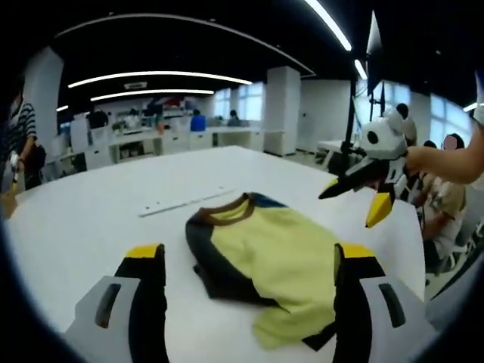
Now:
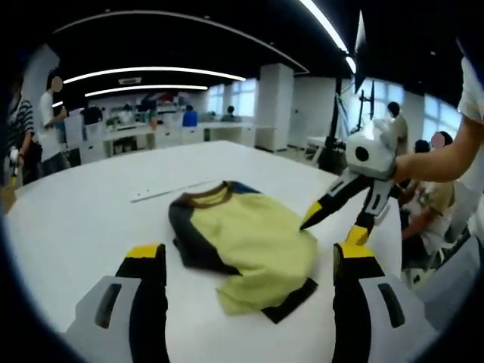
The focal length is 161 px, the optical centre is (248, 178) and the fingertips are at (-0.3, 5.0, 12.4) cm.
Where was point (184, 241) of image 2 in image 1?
[206, 267]
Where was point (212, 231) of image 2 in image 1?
[236, 252]
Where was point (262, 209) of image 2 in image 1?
[290, 226]
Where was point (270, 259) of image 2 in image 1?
[305, 285]
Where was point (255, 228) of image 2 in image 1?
[285, 248]
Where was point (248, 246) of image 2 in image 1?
[279, 270]
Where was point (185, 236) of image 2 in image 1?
[207, 260]
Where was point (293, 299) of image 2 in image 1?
[332, 326]
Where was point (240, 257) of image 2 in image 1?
[272, 283]
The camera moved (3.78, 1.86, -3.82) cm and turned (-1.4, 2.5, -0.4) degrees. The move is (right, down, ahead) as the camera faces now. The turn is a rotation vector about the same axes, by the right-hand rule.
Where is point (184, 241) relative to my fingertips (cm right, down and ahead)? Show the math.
Same point in image 1: (206, 267)
Lens distortion: too large to triangulate
Depth ≈ 22.3 cm
Right of the camera ≈ -9.9 cm
Down from the camera ≈ 9.8 cm
Offset = (right, down, depth) - fingertips = (-9.9, 9.8, 22.3) - (-0.3, 5.0, 12.4) = (-9.6, 4.8, 9.9) cm
Between the fingers? no
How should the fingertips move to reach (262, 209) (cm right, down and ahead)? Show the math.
Same point in image 1: (290, 226)
Lens distortion: too large to triangulate
Depth ≈ 32.6 cm
Right of the camera = (x - centre x) · depth / focal length = (262 - 248) · 32.6 / 161 = 2.8 cm
Down from the camera = (y - centre y) · depth / focal length = (209 - 178) · 32.6 / 161 = 6.3 cm
Offset = (right, down, depth) - fingertips = (2.8, 6.3, 32.6) - (-0.3, 5.0, 12.4) = (3.1, 1.3, 20.2) cm
Between the fingers? no
